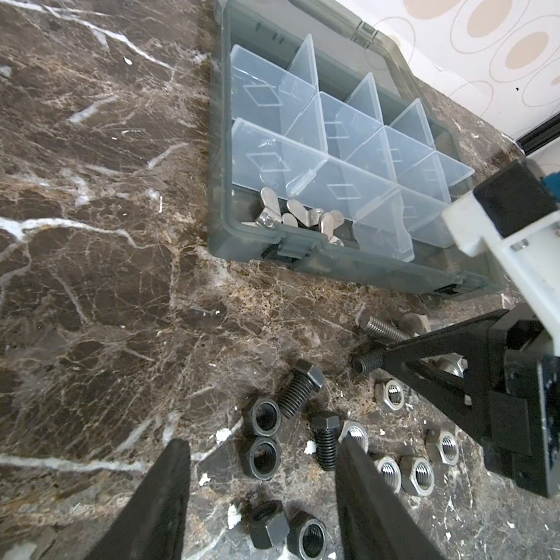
does the gripper's pointing line pass within 3.3 cm of the black hex-head screw at (309,380)
Reply YES or NO. NO.
Hey, is the hex nut at (269,523) within 20 cm of your fingertips right now? Reply YES or NO. YES.
Distance from the jaw tips to the black hex-head screw at (309,380) along the approach axis? A rough figure will do. Reply in plain English. The forward offset of the black hex-head screw at (309,380) from the gripper's fingertips along the tool axis is 9 cm.
